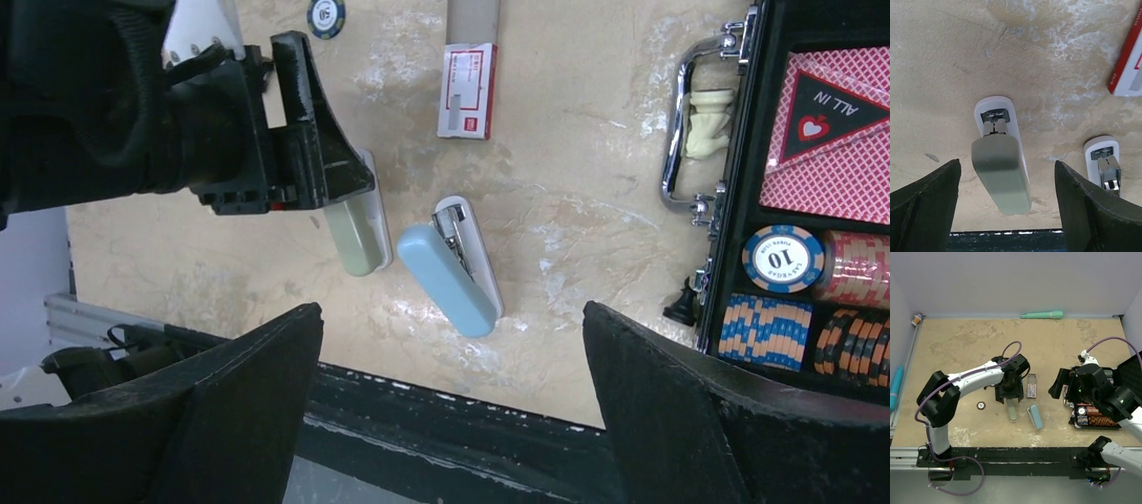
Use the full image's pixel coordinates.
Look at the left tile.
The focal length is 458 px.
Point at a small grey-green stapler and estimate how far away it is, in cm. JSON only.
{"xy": [357, 236], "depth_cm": 36.7}
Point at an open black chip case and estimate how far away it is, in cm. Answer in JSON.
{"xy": [735, 189], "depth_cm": 25.6}
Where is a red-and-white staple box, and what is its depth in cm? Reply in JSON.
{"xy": [467, 89], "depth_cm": 34.0}
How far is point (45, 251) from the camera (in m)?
0.65
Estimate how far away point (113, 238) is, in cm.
57.9
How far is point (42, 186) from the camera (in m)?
0.19
